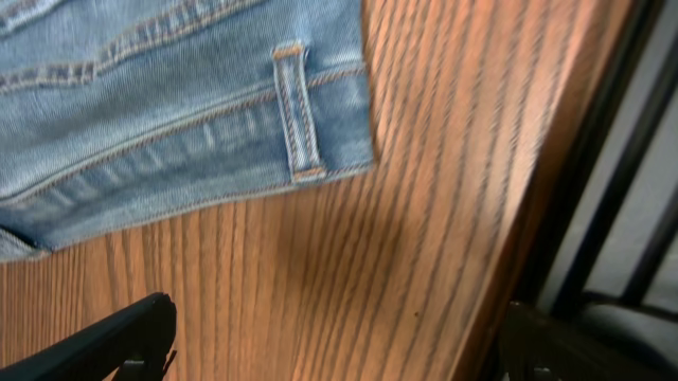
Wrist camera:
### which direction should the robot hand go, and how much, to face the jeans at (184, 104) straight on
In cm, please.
Left: 6.1 cm, up: 4.4 cm.

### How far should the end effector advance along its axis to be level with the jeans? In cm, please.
About 6.6 cm.

